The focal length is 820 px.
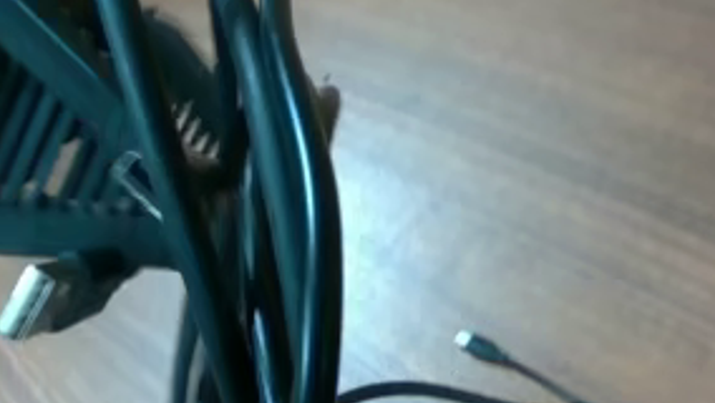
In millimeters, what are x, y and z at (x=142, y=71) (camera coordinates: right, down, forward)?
(-26, -15, 95)

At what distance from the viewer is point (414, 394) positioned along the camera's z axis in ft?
1.440

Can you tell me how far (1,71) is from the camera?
6.13 inches

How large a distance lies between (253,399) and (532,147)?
1.398 feet

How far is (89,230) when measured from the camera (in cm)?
15.7

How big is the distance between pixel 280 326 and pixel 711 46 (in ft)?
1.551

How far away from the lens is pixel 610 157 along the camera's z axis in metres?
0.479

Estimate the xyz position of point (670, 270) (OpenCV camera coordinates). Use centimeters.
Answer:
(16.0, 3.5, 43.5)

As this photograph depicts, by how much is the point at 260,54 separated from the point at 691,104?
439 millimetres

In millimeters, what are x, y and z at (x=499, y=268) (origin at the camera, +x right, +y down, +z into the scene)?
(77, 37, 463)

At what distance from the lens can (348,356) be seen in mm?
462

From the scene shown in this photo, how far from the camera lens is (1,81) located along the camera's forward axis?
0.156 m

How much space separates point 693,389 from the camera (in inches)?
15.82

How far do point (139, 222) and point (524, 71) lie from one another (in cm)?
41.1

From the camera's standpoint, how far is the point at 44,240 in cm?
15.7

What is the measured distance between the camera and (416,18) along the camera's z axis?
1.912ft
